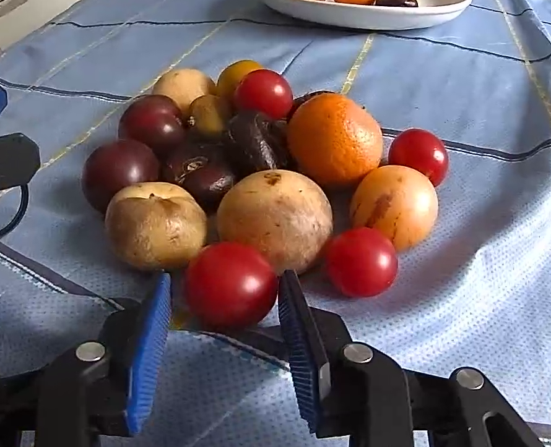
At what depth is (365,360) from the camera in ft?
0.250

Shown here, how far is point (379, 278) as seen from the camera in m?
0.134

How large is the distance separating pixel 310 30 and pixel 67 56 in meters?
0.277

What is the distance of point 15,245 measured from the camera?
0.159m

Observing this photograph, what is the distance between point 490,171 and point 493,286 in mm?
82

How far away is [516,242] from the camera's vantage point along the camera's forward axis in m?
0.144

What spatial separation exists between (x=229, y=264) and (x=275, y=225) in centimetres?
2.5

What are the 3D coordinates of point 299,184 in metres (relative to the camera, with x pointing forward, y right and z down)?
(0.145, 0.009, -0.015)

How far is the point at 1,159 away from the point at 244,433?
4.59 inches

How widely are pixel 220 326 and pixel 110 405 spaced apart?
0.058 metres

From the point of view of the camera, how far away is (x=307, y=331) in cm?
8.7

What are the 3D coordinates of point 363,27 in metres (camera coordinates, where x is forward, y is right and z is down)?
(0.310, 0.085, -0.176)

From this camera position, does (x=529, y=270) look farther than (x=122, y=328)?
Yes

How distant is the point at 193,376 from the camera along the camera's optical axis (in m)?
0.110

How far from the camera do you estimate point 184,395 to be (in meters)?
0.107

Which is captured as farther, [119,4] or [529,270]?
[119,4]

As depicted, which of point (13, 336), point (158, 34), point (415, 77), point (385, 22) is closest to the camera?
point (13, 336)

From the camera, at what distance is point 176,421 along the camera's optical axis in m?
0.100

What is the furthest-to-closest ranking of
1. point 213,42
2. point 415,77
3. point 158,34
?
point 158,34
point 213,42
point 415,77

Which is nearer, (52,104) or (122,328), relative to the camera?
(122,328)

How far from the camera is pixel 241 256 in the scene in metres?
0.122

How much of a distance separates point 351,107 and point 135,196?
0.335 feet

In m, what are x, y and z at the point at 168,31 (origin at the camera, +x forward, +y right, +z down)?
(0.373, -0.116, -0.214)
